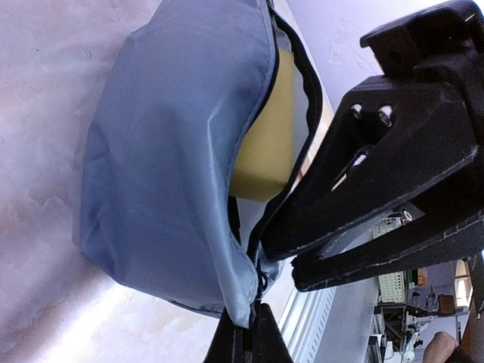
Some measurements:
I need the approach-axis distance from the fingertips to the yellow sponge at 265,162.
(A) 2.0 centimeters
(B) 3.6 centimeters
A
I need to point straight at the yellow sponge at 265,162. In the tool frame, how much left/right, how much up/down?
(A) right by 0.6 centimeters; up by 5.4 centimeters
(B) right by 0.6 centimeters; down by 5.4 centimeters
A
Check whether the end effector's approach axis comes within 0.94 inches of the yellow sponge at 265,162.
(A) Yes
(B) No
B
